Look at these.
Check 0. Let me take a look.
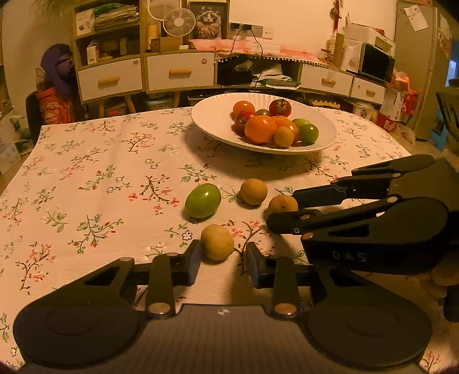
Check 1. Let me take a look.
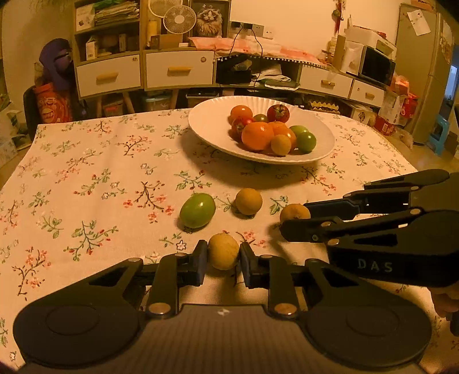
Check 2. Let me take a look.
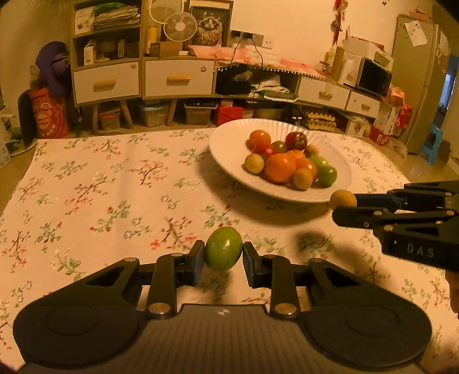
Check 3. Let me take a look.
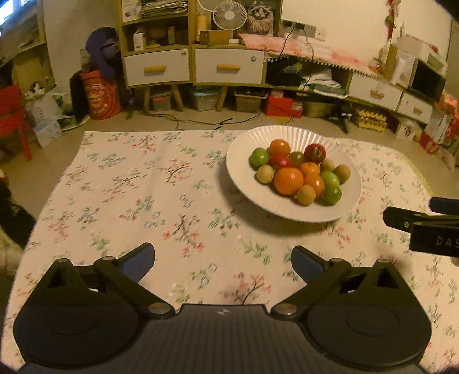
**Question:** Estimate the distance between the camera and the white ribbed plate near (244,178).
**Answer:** 29.3 centimetres

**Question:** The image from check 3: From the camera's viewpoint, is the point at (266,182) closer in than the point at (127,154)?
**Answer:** yes

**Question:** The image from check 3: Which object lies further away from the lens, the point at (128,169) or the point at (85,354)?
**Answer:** the point at (128,169)

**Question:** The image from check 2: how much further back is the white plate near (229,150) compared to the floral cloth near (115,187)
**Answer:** 5.2 centimetres

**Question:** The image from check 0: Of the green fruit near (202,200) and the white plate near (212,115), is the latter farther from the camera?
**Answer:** yes

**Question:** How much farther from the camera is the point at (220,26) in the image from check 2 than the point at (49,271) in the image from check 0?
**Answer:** 88.9 centimetres

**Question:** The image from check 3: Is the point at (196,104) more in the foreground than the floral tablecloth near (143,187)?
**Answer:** no

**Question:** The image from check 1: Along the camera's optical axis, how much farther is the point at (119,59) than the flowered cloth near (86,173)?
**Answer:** 60.5 centimetres

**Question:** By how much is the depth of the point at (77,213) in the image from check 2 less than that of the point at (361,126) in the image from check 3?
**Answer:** 98.8 centimetres

